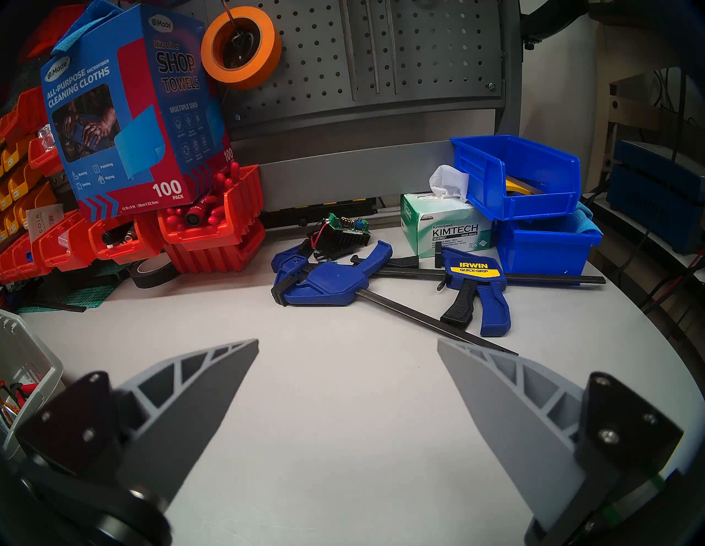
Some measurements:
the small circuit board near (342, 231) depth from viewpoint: 43.8 cm
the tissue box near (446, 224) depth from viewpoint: 39.2 cm
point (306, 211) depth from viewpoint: 59.1 cm
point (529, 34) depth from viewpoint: 32.5 cm
